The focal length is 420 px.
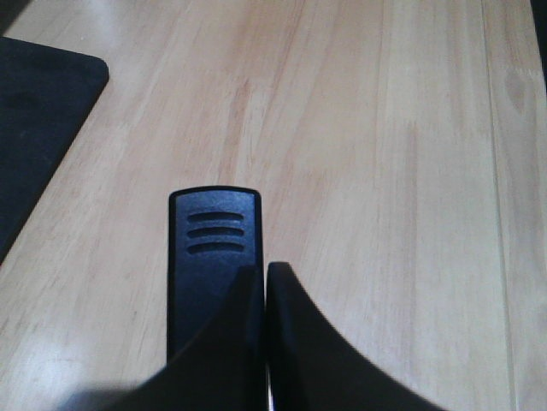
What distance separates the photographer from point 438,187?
10.02 inches

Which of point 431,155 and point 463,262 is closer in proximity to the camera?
point 463,262

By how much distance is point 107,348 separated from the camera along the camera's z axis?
20.6cm

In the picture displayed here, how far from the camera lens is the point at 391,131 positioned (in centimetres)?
27.5

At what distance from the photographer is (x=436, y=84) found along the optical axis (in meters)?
0.298

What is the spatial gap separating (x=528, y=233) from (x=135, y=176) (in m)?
0.229

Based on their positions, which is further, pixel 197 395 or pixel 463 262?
pixel 463 262

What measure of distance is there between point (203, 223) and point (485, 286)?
164mm

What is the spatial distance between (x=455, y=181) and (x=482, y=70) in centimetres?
10.3

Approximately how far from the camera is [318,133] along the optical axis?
0.901 feet

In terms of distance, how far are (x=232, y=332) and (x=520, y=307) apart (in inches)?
7.73

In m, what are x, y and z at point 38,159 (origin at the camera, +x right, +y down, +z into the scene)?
(-0.131, -0.017, 0.249)

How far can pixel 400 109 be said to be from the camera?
285 millimetres

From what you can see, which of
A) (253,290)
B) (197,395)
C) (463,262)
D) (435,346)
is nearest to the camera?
(197,395)

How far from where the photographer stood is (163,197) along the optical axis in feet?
0.824

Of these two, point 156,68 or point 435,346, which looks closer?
point 435,346

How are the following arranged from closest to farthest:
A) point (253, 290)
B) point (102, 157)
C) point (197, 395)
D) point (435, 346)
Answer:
point (197, 395) → point (253, 290) → point (435, 346) → point (102, 157)

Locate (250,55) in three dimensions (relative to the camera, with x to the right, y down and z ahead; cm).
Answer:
(-0.9, -9.8, 31.3)

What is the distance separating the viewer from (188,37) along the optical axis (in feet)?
1.045

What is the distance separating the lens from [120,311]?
215 mm

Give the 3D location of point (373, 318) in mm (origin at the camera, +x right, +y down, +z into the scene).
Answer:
(56, 65, 215)

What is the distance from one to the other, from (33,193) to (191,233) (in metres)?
0.143

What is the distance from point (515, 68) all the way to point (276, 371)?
12.14 inches
